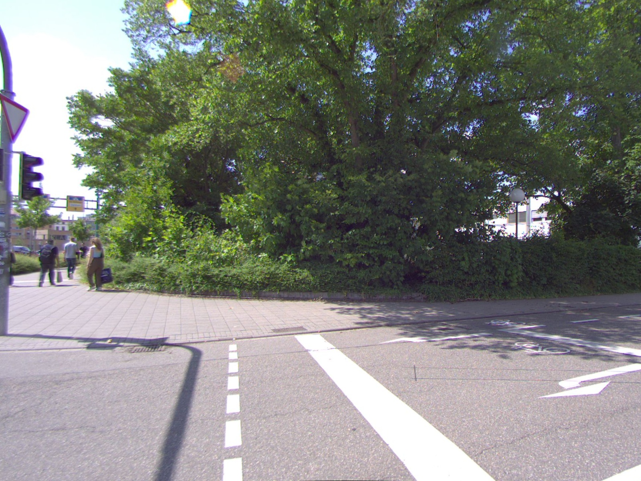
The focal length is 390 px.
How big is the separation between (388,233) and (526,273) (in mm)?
5611

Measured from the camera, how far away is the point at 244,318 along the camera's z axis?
369 inches

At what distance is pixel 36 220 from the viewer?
93.6ft

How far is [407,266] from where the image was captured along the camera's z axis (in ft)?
47.7

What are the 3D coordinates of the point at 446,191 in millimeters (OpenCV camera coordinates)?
(4176, -1564, 12849)

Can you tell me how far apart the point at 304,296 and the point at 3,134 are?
25.0 feet

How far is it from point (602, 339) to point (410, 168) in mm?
8084

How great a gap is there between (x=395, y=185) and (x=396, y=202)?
95 centimetres

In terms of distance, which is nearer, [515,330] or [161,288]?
[515,330]

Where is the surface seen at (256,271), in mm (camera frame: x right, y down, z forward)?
(-1929, 914, 12183)

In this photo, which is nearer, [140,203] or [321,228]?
[321,228]

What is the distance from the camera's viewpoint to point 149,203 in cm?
1636

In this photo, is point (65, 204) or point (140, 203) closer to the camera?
point (140, 203)

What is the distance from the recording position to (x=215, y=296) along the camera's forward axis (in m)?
12.1

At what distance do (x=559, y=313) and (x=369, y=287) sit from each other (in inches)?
216

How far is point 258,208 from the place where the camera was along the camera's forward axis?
1330 cm

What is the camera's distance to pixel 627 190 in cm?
1711

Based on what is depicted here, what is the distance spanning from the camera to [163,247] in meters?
14.5

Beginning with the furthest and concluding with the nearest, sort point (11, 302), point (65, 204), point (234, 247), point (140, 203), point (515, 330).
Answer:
point (65, 204) > point (140, 203) > point (234, 247) > point (11, 302) > point (515, 330)

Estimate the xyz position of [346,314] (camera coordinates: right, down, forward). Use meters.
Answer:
(0.67, 1.79, 9.92)

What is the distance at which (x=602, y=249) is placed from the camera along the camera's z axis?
15.5 metres

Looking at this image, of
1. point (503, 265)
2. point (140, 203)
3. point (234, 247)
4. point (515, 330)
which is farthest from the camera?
point (140, 203)

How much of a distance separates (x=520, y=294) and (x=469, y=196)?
4183 mm
